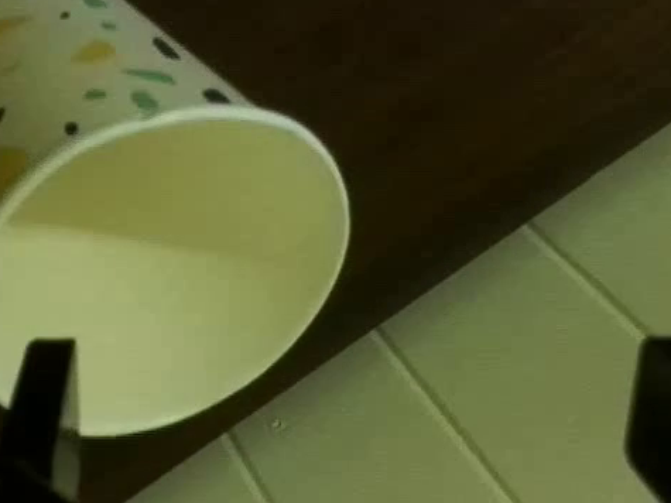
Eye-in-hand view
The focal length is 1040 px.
**Question:** What's the depth of the cup seen at (x=7, y=64) in this frame, in centimetres? No need to be exact.
**Answer:** 22

**Question:** closest to cam between point (x=492, y=126) and point (x=249, y=228)?
**Answer:** point (x=249, y=228)

**Question:** Depth estimate for point (x=95, y=312), please. In centimetres, please. No need to be exact.
**Answer:** 25

**Question:** Point (x=300, y=283) — depth, in centimetres? No need to be exact.
**Answer:** 25

**Question:** Camera distance of point (x=537, y=315), in centimetres? No need to be exact.
**Answer:** 45

**Question:** What distance is point (x=612, y=475) from the camera at, in centimetres? No need to be exact.
**Answer:** 40

**Question:** how far point (x=537, y=315) from the cup seen at (x=7, y=64)
In centimetres, please. No need to be exact.
**Answer:** 28

